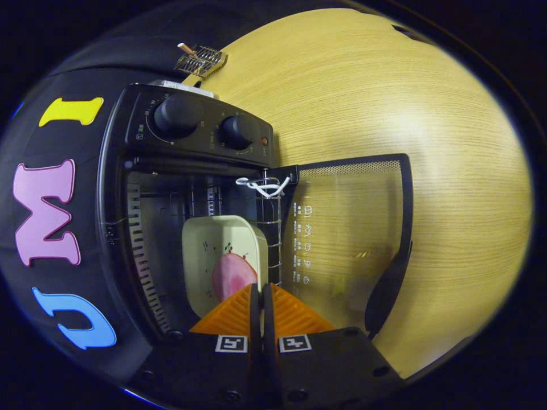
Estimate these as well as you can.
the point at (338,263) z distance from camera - 7.7 in
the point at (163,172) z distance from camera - 4.7 in
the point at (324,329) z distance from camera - 3.0 in
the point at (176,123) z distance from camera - 4.1 in
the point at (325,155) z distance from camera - 8.1 in
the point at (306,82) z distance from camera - 7.9 in
